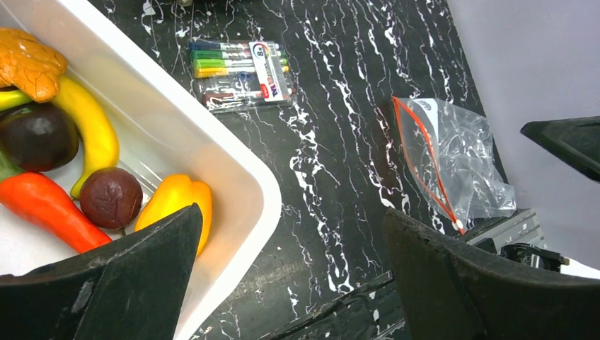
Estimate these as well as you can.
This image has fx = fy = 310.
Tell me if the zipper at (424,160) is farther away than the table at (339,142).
Yes.
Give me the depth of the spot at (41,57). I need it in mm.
283 millimeters.
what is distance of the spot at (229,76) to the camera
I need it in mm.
417 millimeters.
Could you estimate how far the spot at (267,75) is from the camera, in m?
0.441 meters.
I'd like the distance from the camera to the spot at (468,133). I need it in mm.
658 millimeters.
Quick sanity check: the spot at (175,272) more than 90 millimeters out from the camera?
Yes.
